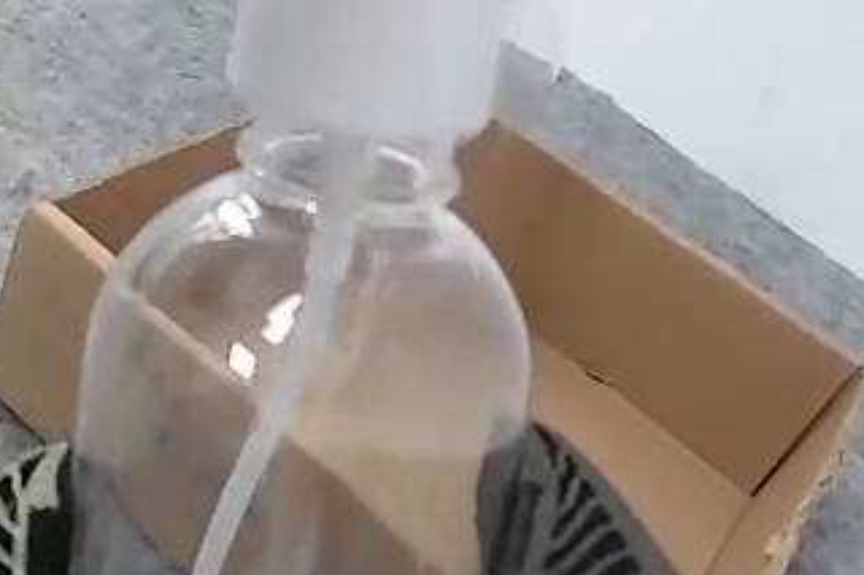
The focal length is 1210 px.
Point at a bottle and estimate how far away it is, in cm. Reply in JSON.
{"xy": [301, 392], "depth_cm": 11.1}
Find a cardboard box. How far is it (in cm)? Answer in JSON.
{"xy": [711, 403], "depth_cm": 34.1}
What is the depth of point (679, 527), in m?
0.323
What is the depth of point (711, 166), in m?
0.495
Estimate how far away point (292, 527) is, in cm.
11.4
